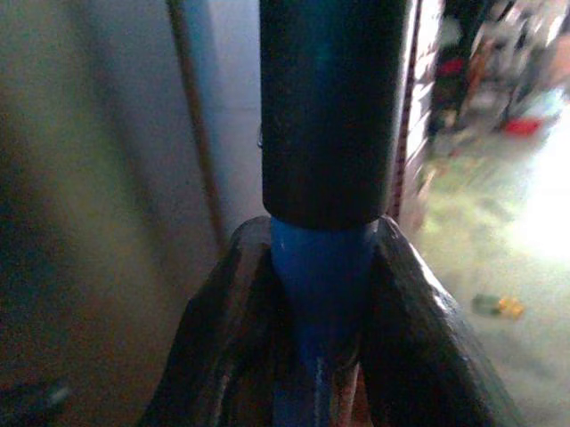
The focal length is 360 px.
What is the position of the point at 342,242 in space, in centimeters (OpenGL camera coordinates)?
(1.0, -0.6, -6.3)

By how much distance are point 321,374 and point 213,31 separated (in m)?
0.677

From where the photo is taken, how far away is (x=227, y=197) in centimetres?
80.4

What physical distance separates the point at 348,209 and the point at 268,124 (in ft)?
0.064

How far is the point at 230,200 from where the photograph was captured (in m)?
0.802

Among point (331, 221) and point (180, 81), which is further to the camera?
point (180, 81)

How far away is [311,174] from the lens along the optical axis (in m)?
0.058

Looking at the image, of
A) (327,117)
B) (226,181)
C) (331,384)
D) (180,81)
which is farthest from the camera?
(226,181)

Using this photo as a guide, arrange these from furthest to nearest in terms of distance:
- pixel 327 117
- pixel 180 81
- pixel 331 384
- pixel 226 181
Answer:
pixel 226 181 → pixel 180 81 → pixel 331 384 → pixel 327 117

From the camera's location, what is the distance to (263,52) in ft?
0.199

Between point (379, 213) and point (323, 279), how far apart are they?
1.6 centimetres

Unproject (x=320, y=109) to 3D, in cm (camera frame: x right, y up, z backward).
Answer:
(0.5, 1.5, -5.6)

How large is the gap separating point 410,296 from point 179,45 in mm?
636

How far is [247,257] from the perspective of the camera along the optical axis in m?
0.068

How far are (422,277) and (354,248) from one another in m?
0.014

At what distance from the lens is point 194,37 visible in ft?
2.148

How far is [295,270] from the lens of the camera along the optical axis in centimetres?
6.7

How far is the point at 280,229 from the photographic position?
0.065 meters

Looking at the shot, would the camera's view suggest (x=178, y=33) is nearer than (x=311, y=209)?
No

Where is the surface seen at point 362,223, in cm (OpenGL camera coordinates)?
(1.3, -0.3, -6.2)

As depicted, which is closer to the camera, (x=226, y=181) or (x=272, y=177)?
(x=272, y=177)

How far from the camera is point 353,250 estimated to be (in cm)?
6.4

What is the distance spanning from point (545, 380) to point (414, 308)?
115.8 cm
